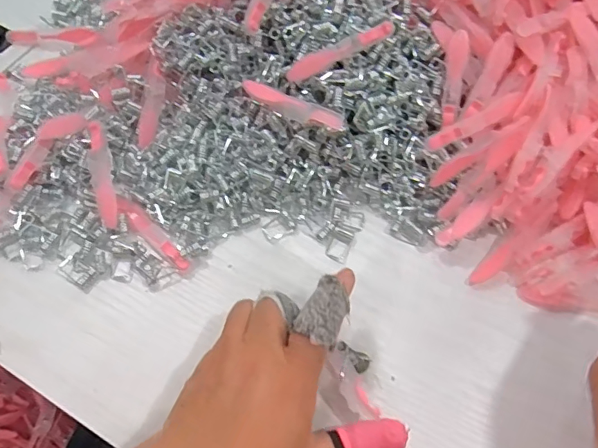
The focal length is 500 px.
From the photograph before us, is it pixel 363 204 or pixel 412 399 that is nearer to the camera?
pixel 412 399

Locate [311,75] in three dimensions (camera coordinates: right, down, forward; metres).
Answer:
(0.009, -0.107, 0.360)

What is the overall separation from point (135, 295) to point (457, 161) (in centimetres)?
23.7

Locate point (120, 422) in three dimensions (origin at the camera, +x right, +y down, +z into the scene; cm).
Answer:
(-10.6, 11.7, 29.6)

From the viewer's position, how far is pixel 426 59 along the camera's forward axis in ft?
1.211

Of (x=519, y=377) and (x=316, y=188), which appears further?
(x=316, y=188)

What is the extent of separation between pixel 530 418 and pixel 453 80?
9.05 inches

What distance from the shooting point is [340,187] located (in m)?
0.364

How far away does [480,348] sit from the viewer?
321 mm

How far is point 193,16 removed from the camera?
1.264ft

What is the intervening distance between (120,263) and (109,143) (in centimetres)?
9.2

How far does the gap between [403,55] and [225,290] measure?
0.693 feet

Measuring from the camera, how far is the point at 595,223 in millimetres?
337

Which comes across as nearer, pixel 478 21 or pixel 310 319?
pixel 310 319

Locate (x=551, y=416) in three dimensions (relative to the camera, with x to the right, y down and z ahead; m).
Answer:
(0.153, 0.117, 0.303)

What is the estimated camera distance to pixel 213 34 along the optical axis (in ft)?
1.259

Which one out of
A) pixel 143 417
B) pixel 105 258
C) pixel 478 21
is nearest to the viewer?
pixel 143 417

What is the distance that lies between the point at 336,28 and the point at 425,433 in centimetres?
27.8

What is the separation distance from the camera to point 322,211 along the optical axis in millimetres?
358

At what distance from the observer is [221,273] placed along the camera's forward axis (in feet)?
1.117

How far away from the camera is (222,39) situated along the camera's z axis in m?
0.383

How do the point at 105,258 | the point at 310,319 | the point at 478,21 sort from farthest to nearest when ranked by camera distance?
the point at 478,21 > the point at 105,258 > the point at 310,319

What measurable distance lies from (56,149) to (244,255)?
15.8 cm
